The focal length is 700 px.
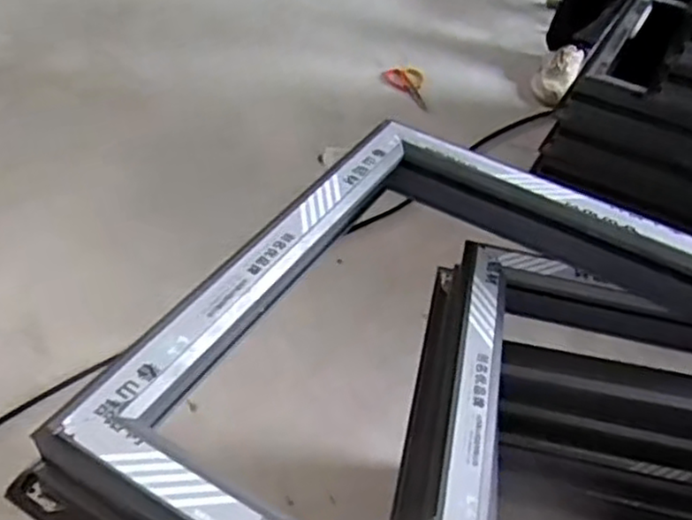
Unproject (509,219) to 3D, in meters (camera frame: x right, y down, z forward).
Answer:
(0.172, -0.042, 0.739)

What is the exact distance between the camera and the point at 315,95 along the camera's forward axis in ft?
5.55

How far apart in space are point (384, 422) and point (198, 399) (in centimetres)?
27.9

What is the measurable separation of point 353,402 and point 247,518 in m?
0.58

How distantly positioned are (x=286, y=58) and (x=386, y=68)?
253 mm

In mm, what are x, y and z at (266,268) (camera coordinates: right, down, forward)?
(-66, 7, 588)

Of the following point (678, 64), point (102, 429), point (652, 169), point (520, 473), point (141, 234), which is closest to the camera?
point (102, 429)

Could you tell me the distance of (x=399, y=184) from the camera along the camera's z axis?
77.5 cm

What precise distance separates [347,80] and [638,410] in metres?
1.15

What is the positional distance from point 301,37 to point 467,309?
4.432 ft

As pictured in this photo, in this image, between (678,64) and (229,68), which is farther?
(229,68)

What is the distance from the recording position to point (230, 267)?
58.3cm

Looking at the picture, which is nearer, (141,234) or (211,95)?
(141,234)

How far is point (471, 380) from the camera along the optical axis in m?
0.61

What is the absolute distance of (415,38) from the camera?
1.90m

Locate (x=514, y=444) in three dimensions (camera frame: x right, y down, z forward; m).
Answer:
(0.209, 0.228, 0.869)

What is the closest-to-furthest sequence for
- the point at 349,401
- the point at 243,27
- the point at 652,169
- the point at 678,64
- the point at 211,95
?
the point at 349,401, the point at 678,64, the point at 652,169, the point at 211,95, the point at 243,27

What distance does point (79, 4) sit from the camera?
1812 mm

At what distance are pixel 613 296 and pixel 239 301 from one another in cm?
39.9

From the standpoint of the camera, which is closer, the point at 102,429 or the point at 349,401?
the point at 102,429

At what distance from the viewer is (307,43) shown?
1831mm

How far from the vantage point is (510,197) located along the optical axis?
71.7cm

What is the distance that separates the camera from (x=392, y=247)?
3.858ft
